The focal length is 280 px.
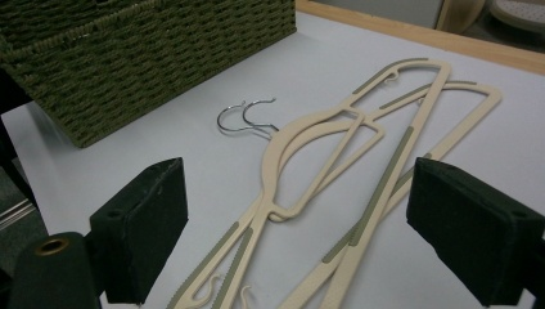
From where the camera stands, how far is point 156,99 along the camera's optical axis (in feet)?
1.196

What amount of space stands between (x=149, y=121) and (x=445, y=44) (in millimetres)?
447

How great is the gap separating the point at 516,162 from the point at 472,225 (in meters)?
0.239

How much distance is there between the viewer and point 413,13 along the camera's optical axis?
1.328 metres

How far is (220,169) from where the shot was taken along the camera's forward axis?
11.25 inches

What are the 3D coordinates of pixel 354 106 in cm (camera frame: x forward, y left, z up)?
(32.7, -9.6, 5.6)

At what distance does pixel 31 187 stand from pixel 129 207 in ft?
1.072

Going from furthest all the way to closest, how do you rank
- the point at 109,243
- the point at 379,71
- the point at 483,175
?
the point at 379,71 → the point at 483,175 → the point at 109,243

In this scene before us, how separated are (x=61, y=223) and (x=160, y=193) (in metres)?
0.256

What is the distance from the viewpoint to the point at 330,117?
31.7cm

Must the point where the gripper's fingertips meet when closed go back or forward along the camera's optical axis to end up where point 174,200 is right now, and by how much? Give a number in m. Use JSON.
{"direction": "back", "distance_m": 0.024}

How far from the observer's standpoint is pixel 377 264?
20.3cm

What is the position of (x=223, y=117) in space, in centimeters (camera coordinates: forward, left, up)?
(34.3, 6.0, 4.5)

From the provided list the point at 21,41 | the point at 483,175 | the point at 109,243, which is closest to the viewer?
the point at 109,243

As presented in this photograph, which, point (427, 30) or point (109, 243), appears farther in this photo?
point (427, 30)

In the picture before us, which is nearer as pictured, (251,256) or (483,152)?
(251,256)

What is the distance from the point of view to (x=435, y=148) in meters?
0.266

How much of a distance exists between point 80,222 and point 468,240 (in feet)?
0.994

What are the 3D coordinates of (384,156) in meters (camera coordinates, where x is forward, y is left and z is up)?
(0.271, -0.110, -0.002)

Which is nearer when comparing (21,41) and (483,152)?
(483,152)

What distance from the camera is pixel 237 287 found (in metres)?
0.202

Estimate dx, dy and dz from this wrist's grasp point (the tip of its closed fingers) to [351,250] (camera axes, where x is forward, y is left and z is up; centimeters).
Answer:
(9.5, -5.0, -6.5)

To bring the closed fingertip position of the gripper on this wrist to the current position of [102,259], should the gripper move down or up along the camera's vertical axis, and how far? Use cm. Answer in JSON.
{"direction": "down", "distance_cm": 1.8}

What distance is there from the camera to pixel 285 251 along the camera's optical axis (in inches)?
8.61

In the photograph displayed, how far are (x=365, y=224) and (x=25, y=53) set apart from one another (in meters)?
0.343

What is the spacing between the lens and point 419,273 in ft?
0.640

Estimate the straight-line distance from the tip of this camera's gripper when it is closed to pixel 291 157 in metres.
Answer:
0.172
